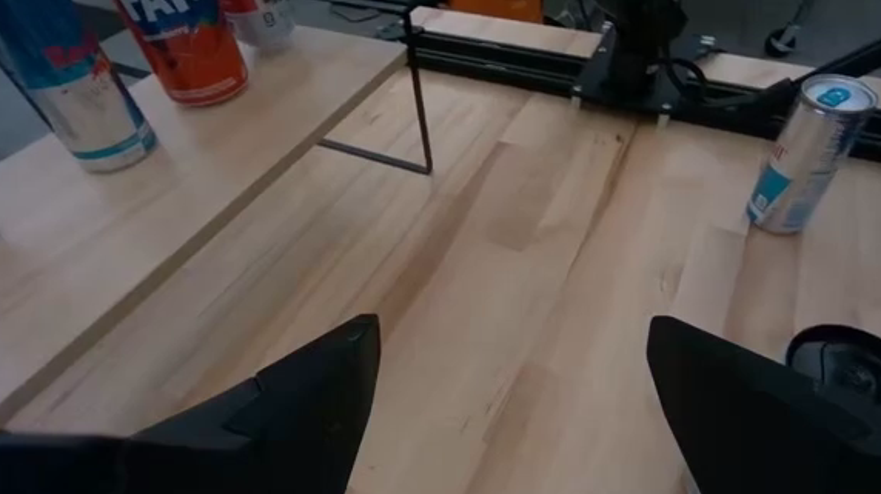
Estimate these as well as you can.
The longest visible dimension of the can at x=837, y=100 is 13.9 centimeters.
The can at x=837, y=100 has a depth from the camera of 37.8 centimeters.
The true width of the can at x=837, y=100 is 5.2 centimeters.
